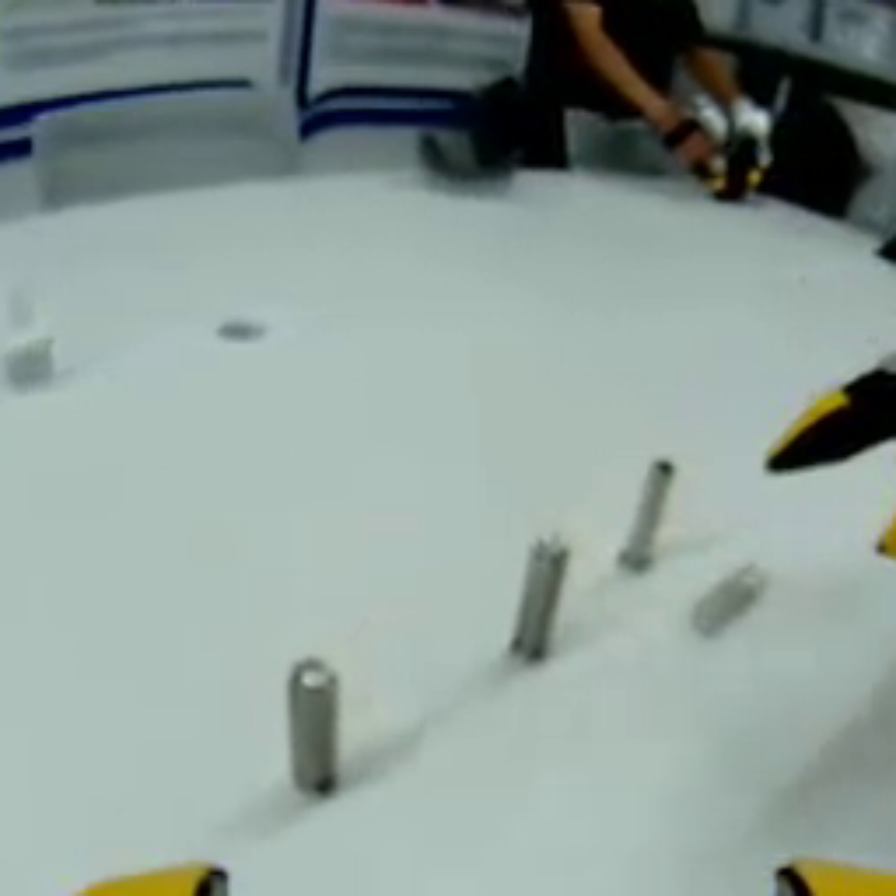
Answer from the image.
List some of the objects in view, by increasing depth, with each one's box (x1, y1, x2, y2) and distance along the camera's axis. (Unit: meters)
1. silver metal cylinder: [287, 658, 340, 794]; 0.211 m
2. silver metal cylinder: [511, 536, 570, 662]; 0.280 m
3. small white object: [690, 564, 766, 637]; 0.338 m
4. silver metal cylinder: [620, 458, 676, 574]; 0.362 m
5. small white object: [0, 290, 56, 392]; 0.410 m
6. gray mesh chair: [35, 88, 298, 206]; 0.854 m

